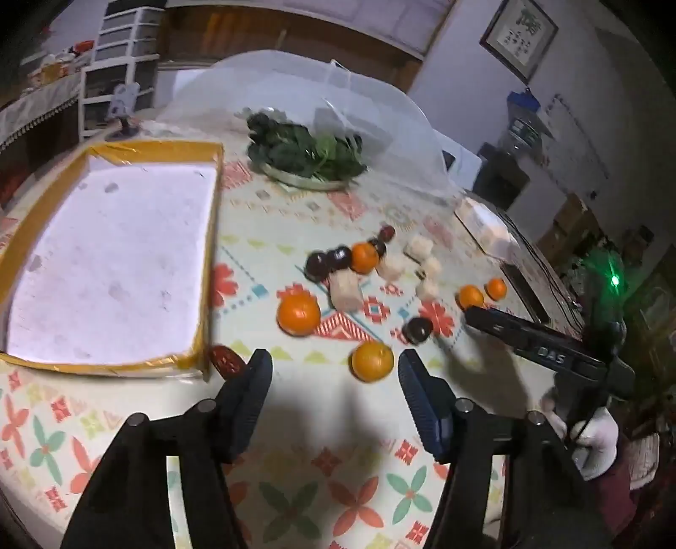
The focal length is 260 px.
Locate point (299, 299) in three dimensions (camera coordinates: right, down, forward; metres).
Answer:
(-0.028, 0.010, 0.197)

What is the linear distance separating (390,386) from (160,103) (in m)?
1.746

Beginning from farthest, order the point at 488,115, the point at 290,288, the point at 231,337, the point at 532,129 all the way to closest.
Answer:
the point at 488,115
the point at 532,129
the point at 290,288
the point at 231,337

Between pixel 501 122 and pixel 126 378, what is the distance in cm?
208.0

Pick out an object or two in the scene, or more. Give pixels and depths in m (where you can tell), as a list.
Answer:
- glossy patterned tablecloth (295, 210): 0.321 m
- table (270, 236): 0.274 m
- shallow box (110, 262)

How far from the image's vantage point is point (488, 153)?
1.357 m

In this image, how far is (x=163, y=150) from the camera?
10.59 inches

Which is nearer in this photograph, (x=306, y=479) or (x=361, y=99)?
(x=306, y=479)

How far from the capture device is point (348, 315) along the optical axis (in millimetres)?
242

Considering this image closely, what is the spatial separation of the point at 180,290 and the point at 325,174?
11.26 inches

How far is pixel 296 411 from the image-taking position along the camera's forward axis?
167 millimetres

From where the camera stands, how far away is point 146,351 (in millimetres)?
145

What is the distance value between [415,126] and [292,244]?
445mm

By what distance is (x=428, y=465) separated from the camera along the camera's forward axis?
0.166 m

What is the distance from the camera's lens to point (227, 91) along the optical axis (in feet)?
1.297

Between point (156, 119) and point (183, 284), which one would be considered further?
point (156, 119)

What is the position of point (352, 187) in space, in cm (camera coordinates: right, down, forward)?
(3.0, -17.3, 43.2)

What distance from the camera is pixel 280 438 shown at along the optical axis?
0.492ft
